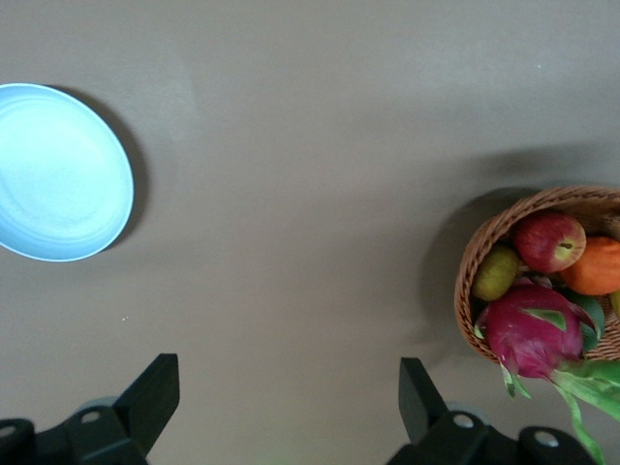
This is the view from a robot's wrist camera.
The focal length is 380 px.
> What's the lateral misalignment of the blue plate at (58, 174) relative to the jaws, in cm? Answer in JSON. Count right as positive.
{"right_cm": -28.7}
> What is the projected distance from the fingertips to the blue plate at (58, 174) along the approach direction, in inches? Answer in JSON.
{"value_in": 11.0}
